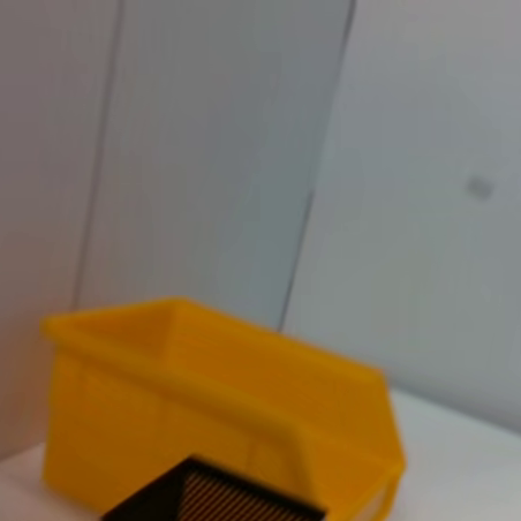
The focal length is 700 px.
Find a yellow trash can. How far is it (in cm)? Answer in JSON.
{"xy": [164, 380], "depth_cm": 40.7}
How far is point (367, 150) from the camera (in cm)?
83.9
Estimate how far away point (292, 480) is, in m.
0.379
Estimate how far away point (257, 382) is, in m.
0.527
